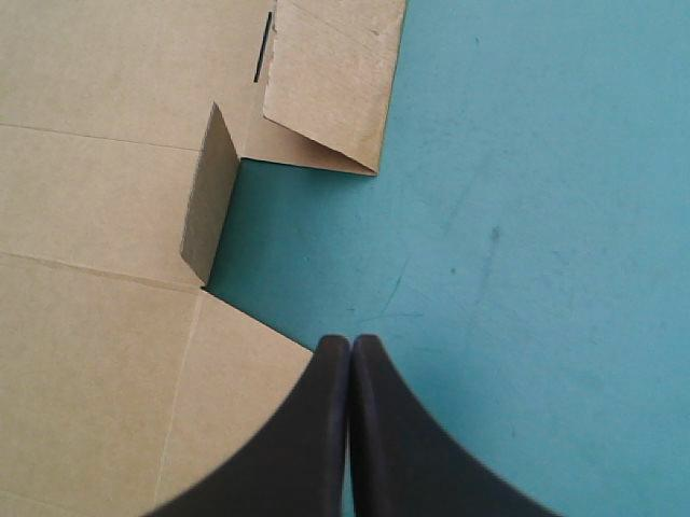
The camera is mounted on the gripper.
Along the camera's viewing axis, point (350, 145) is 14 inches out.
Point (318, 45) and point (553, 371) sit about 10 inches from each other.
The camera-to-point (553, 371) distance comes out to 13 inches.
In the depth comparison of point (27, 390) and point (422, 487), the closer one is point (422, 487).
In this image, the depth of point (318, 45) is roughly 14 inches.
